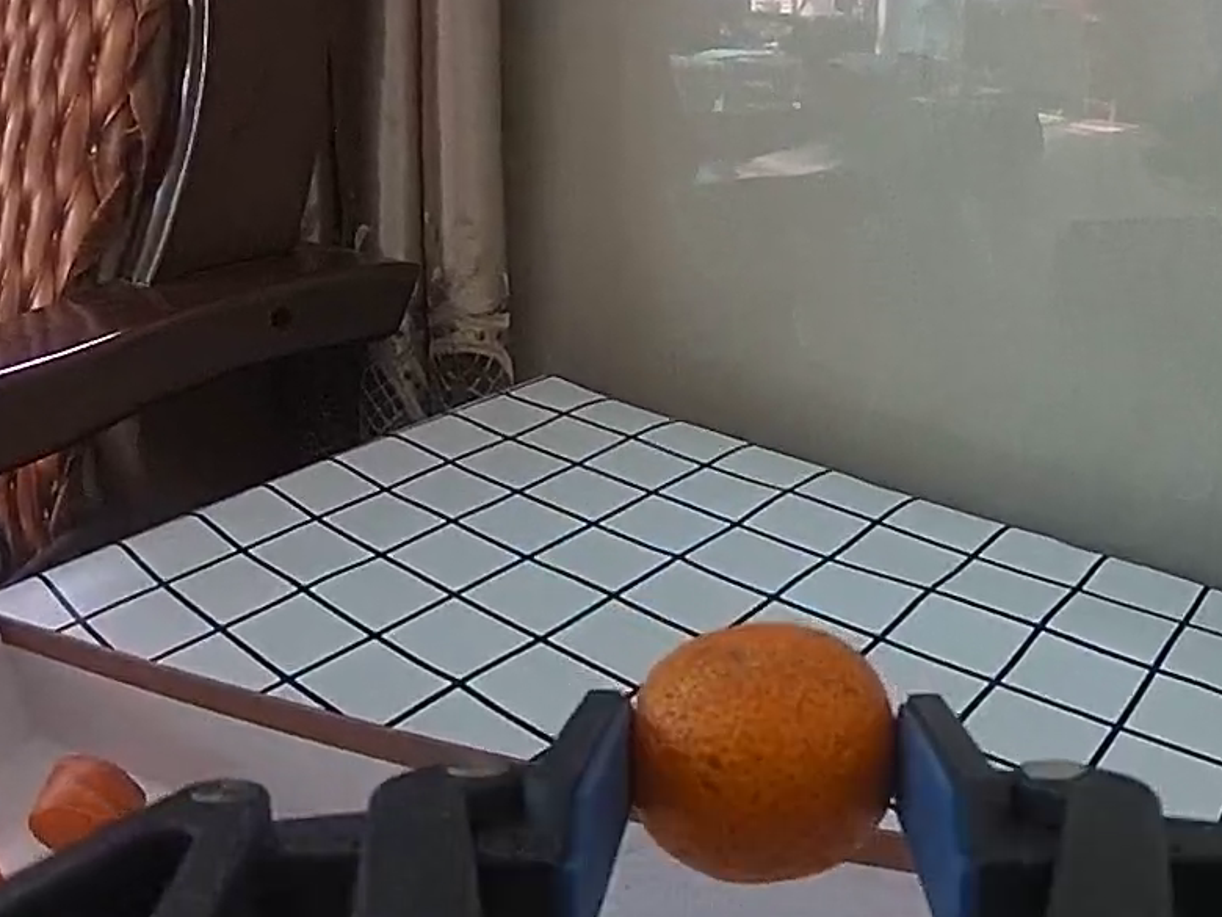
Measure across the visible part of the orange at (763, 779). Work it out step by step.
Real size ≈ 3.2 cm
Endpoints: (763, 623), (763, 881)
Size in the image = 881 - 623 = 258 px
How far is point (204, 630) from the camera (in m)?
0.398
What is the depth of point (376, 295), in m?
0.629
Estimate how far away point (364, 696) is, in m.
0.371
